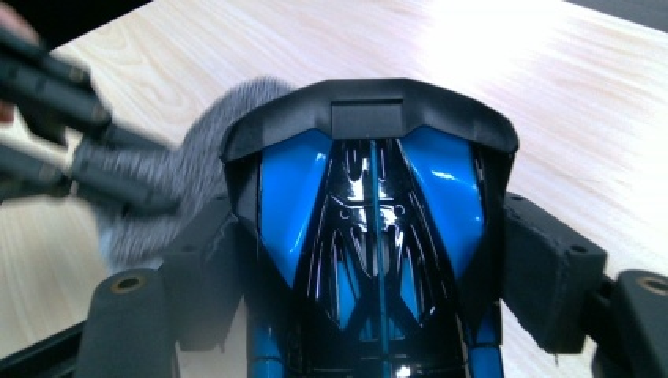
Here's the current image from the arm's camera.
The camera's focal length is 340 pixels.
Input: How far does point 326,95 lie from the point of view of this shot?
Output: 3.0 inches.
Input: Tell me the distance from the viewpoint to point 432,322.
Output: 2.9 inches.
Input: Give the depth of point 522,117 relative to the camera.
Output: 10.3 inches.
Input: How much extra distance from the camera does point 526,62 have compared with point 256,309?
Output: 8.6 inches.
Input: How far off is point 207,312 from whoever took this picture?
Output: 2.5 inches.
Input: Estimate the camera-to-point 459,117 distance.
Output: 2.9 inches.
